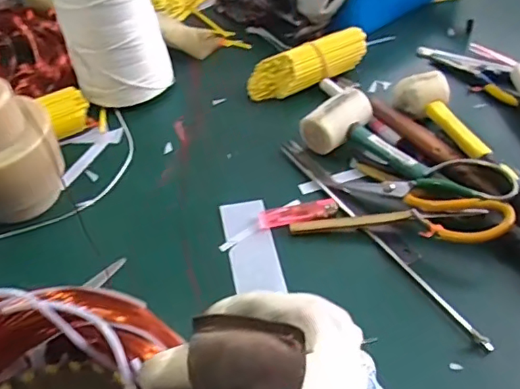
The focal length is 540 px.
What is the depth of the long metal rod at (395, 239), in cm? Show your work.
Opposite edges: (285, 143), (494, 346)
Real size ≈ 28.4 cm
Size in the image = √((494 - 285)² + (346 - 143)²) = 291 px
Depth = focal length · real size / size in the image = 540 · 28.4 / 291 = 52.7 cm
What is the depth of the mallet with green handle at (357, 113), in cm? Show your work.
Opposite edges: (340, 89), (418, 178)
Real size ≈ 12.4 cm
Size in the image = √((418 - 340)² + (178 - 89)²) = 118 px
Depth = focal length · real size / size in the image = 540 · 12.4 / 118 = 56.7 cm
